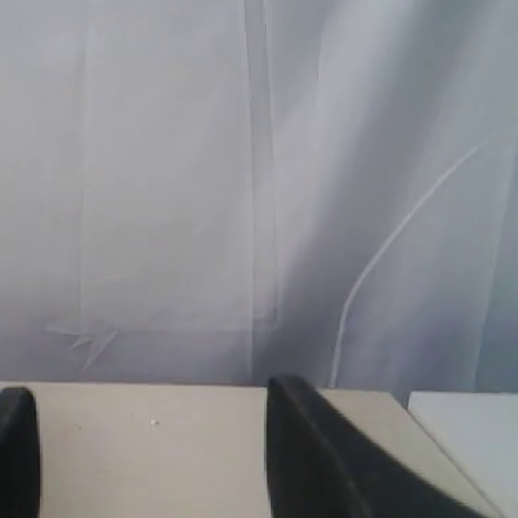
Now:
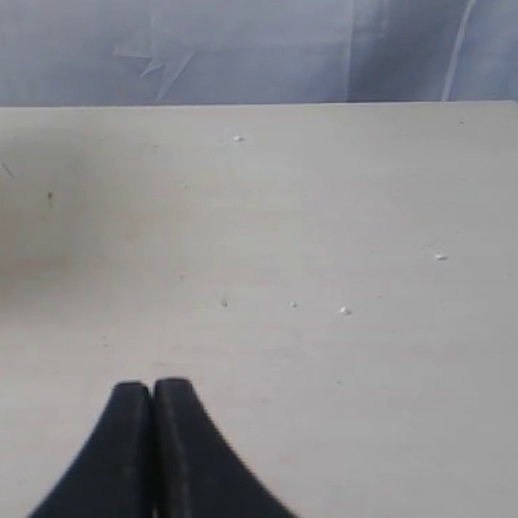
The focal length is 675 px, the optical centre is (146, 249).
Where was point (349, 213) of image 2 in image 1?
[248, 510]
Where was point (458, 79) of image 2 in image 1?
[342, 363]
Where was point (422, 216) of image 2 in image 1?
hidden
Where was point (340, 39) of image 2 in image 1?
[242, 326]
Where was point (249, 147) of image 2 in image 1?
[163, 433]
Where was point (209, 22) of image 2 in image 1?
[132, 307]
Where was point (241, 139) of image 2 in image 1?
[156, 424]
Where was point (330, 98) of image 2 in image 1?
[236, 374]
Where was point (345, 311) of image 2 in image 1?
out of view
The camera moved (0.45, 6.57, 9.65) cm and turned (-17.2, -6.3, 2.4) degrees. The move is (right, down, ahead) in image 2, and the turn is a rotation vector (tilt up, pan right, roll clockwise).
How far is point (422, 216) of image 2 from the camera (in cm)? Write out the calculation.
In image 1: hidden, so can't triangulate
Depth by eye ≈ 51.6 cm
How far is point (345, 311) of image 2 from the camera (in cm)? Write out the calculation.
In image 1: out of view, so can't triangulate
Depth by eye ≈ 42.4 cm
